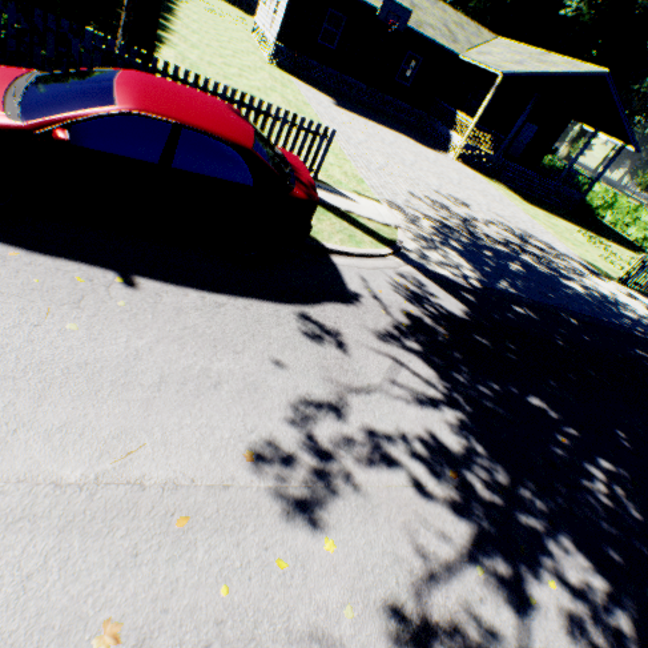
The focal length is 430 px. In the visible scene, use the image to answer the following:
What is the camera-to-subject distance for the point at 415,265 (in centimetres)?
878

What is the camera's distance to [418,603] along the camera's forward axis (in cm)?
340

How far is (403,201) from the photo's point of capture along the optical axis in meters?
12.3

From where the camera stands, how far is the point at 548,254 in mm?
14704

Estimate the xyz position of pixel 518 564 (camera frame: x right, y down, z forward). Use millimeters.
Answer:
(1831, 2259, 4077)

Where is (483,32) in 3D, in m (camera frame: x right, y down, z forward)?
(10.62, -19.39, 27.66)

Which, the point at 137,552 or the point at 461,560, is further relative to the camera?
the point at 461,560

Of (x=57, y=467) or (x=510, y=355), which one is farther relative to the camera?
(x=510, y=355)

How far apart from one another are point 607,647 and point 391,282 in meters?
5.40

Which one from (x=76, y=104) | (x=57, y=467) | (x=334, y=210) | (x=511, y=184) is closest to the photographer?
(x=57, y=467)

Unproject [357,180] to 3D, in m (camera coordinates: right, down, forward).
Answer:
(0.95, -4.11, 12.01)

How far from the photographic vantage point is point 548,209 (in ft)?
76.5

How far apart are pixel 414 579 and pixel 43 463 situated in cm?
298

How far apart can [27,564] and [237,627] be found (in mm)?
1334

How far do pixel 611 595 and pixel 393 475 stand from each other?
2.43 m

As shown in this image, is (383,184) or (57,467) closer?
(57,467)

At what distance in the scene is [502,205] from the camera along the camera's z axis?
18.4m

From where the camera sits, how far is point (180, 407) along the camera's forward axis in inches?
152

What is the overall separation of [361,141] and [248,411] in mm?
14882

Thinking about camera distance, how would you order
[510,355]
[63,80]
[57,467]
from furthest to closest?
[510,355]
[63,80]
[57,467]

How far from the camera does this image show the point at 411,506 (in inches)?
161

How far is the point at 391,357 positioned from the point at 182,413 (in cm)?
301

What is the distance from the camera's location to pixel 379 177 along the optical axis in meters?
13.3
